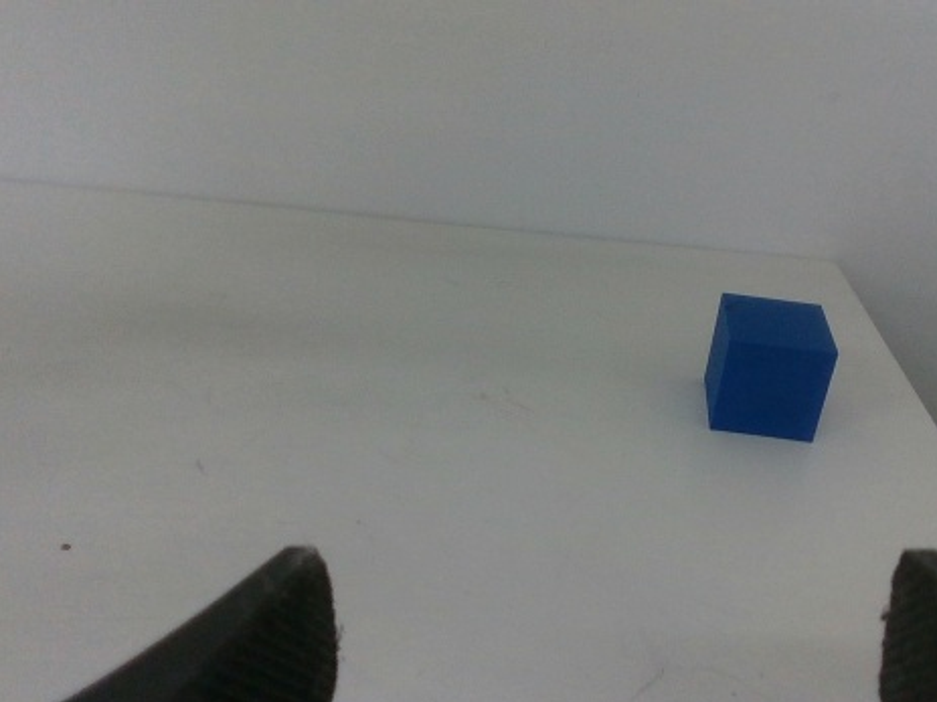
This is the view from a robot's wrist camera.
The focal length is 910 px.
Point to the blue cube, then give the depth in millimetres. It may not be in the frame, in which case answer 'n/a'. Answer: (765, 365), 432 mm
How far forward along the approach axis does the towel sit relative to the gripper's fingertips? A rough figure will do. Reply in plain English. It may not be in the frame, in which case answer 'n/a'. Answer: n/a
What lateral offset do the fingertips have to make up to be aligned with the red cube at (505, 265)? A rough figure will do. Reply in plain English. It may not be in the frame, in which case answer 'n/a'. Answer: n/a
